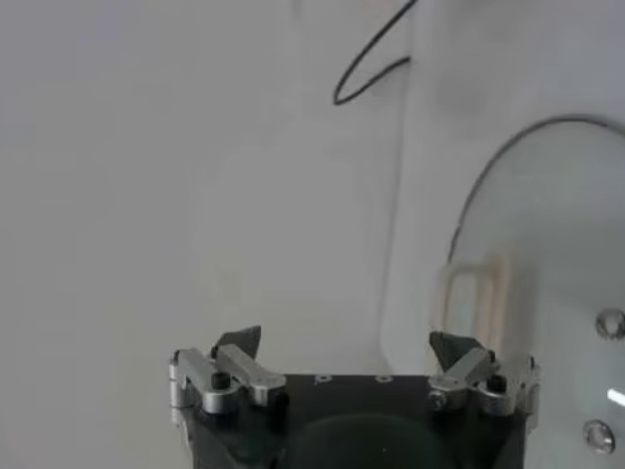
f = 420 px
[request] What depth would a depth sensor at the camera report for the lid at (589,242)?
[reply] 23.0 centimetres
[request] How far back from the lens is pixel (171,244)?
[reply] 63.9 centimetres
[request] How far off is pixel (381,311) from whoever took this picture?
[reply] 66.8 centimetres
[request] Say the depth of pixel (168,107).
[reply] 62.2 centimetres
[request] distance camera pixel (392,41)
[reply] 65.3 centimetres
